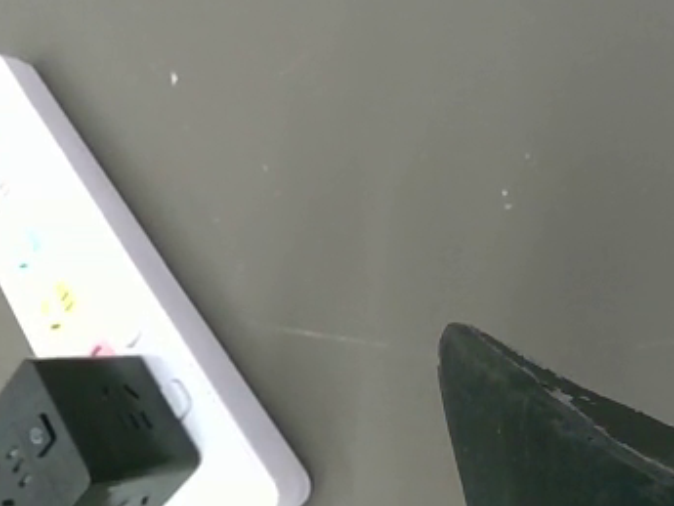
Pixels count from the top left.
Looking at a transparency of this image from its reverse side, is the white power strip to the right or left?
right

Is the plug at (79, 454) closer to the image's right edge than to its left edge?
no

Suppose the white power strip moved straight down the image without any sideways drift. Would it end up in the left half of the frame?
yes

